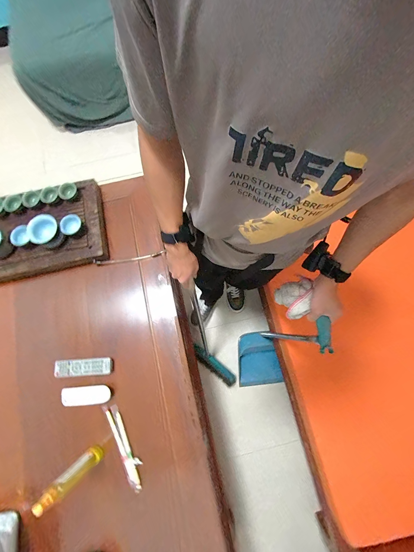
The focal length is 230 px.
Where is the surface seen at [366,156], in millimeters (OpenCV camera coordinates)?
(139, -103, 201)

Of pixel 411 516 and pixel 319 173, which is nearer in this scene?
pixel 319 173

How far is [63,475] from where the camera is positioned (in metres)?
0.524

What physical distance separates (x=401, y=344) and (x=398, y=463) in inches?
20.05

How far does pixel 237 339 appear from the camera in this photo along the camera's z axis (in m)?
1.216

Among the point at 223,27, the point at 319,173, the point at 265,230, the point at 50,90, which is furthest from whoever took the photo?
the point at 50,90

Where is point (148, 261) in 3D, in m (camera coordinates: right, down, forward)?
(-0.211, -0.053, 0.830)

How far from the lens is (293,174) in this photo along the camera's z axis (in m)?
0.240

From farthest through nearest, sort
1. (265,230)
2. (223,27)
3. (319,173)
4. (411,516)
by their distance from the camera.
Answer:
(411,516) → (265,230) → (319,173) → (223,27)

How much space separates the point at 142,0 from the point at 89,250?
27.16 inches

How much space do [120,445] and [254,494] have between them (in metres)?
0.821

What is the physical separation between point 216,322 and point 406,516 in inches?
35.24

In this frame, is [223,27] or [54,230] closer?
[223,27]

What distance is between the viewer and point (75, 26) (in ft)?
3.705

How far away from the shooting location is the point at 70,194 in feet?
2.620

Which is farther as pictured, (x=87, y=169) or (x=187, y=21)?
(x=87, y=169)

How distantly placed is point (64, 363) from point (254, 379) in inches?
32.60

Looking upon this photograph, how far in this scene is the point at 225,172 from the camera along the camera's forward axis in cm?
27.0

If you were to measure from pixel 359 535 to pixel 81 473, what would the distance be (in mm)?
819

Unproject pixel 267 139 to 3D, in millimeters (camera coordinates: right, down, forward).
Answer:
(55, -126, 212)

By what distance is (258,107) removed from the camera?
18.9 cm

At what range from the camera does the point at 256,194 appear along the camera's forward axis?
0.937ft

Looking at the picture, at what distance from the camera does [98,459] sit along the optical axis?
0.628m
